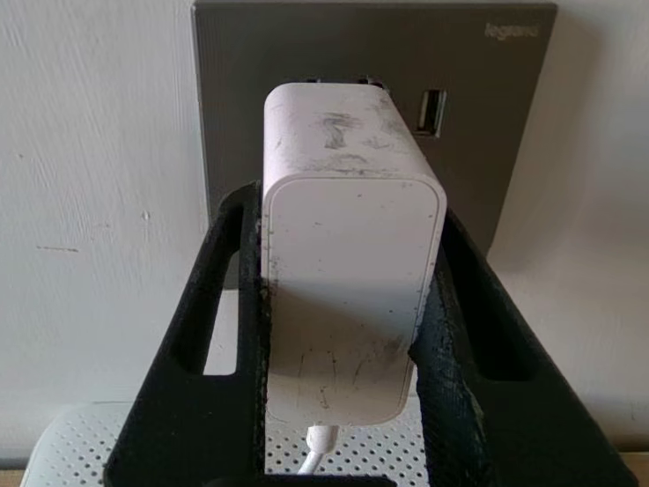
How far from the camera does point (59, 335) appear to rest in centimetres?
19.7

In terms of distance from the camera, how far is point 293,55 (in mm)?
141

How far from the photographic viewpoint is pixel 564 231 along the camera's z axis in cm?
19.2

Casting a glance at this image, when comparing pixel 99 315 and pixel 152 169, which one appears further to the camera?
pixel 99 315

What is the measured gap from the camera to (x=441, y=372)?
0.090 metres

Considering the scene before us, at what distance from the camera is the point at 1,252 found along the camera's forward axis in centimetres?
17.5

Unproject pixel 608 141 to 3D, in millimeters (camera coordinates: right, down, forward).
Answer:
(83, -30, 175)

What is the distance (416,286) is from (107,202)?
0.109 m

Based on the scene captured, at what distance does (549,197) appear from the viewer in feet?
0.605

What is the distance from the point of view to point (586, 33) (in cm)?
15.5

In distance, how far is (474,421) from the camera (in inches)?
2.95

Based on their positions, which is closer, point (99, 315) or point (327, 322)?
point (327, 322)

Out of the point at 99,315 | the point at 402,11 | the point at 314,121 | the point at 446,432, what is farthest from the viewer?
the point at 99,315

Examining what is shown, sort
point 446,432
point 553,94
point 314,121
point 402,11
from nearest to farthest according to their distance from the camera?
point 446,432
point 314,121
point 402,11
point 553,94

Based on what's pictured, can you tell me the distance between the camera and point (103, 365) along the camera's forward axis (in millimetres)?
207

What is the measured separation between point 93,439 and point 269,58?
0.505 ft

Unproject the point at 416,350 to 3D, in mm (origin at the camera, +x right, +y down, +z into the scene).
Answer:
(16, 19, 104)

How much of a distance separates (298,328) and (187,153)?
80 millimetres

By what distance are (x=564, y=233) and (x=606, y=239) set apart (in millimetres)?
15

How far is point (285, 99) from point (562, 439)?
0.079 metres

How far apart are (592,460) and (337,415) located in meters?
0.053

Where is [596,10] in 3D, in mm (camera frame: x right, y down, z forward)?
(70, -60, 152)
